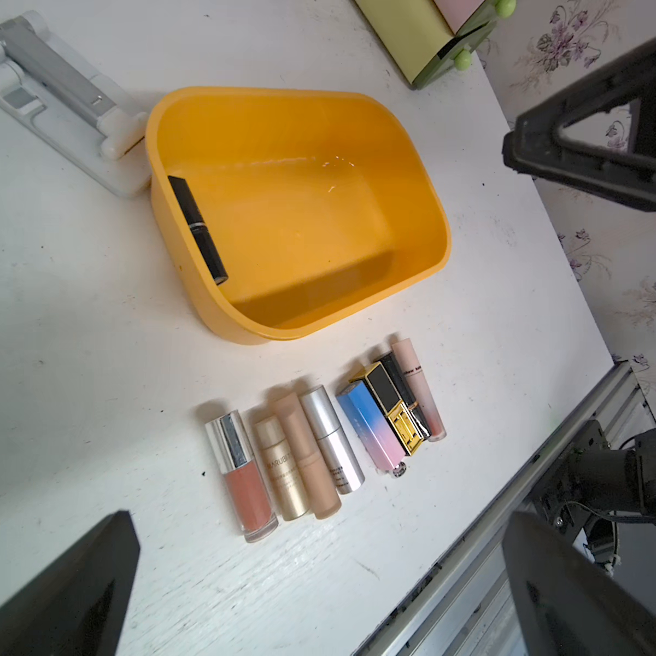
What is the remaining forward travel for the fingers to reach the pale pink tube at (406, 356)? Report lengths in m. 0.229 meters or so.
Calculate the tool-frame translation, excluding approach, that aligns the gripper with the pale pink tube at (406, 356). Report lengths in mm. It's 69 millimeters right and 91 millimeters down in the gripper's frame.
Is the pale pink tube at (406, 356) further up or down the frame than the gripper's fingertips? The pale pink tube at (406, 356) is further up in the frame.
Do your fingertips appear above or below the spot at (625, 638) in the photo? In the photo, the fingertips are above the spot at (625, 638).
